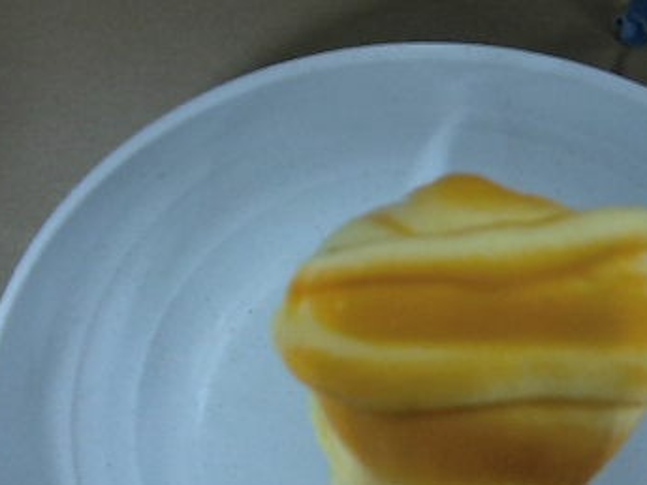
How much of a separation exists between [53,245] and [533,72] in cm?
9.9

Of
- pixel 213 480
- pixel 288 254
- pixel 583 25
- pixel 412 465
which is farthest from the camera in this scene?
pixel 213 480

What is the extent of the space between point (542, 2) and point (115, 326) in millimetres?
118

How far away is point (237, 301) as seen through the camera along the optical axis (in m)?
0.20

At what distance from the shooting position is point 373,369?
119 mm

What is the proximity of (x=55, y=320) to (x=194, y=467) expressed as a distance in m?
0.05

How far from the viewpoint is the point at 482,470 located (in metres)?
0.12

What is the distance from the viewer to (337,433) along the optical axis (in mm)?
127

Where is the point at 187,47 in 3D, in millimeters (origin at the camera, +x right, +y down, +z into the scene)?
(-29, -42, 190)

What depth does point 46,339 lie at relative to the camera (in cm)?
19.5

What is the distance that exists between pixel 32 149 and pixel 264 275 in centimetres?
6.0

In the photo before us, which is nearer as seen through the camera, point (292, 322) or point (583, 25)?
point (292, 322)

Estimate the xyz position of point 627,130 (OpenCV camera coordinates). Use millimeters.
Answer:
(58, -22, 162)

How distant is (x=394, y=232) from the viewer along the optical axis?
130mm

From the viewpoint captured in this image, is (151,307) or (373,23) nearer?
(373,23)

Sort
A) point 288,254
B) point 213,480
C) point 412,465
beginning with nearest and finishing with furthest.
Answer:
point 412,465 → point 288,254 → point 213,480

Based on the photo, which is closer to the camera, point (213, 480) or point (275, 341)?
point (275, 341)

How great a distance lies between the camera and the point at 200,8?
187mm

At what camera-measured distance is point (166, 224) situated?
19.2 cm

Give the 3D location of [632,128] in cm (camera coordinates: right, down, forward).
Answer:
(5.9, -2.2, 16.1)

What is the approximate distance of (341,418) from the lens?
12.4 cm

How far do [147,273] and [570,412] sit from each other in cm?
11.0

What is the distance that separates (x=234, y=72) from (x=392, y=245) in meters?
0.08
